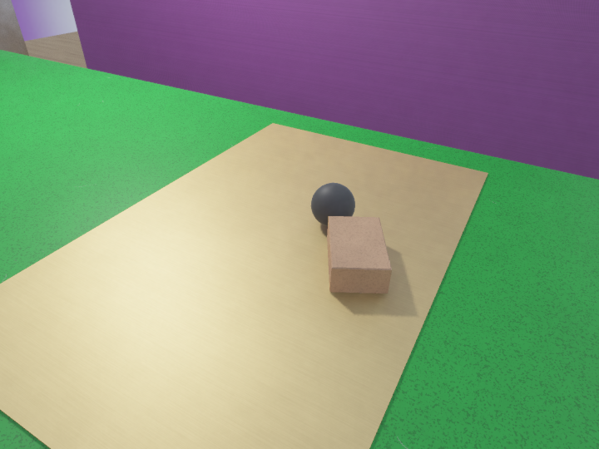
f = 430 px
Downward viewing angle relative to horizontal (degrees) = 34
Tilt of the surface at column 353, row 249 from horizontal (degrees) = 0
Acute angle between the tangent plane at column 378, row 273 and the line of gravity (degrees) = 1
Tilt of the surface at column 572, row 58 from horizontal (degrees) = 90
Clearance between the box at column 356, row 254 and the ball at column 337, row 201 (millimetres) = 4
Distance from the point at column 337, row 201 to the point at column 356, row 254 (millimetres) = 63
